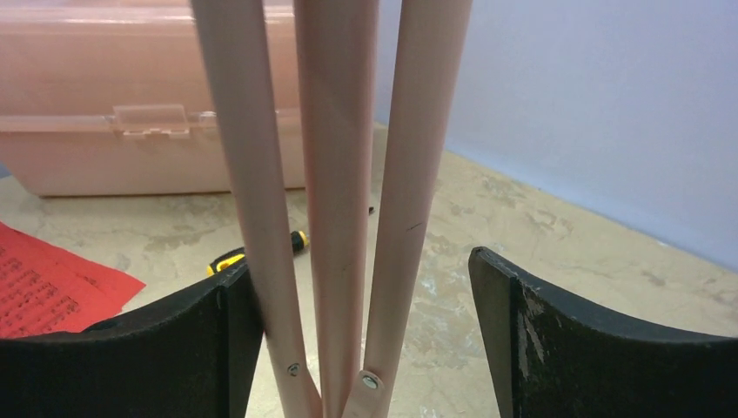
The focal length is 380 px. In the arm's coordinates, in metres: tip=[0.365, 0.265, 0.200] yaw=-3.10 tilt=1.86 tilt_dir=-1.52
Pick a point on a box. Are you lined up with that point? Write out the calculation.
Box: pixel (109, 128)
Spot straight below the gripper: below the picture
Error right in the picture ≈ -0.277 m
Error up in the picture ≈ 0.257 m
Picture right, in the arm's axes = (cos(yaw), sin(yaw)) = (cos(-3.10), sin(-3.10)) = (-0.999, -0.042)
Picture up, in the arm's axes = (-sin(yaw), cos(yaw)) = (0.042, -0.999)
Move = error right × picture right + error up × picture up = -0.277 × (-0.999, -0.042) + 0.257 × (0.042, -0.999) = (0.288, -0.245) m
New position = tip + move = (0.365, 0.265) + (0.288, -0.245) = (0.653, 0.020) m
Length of the move = √(0.288² + (-0.245)²) = 0.378 m
Lined up (within 0.02 m)? 0.378 ≥ 0.02, so no
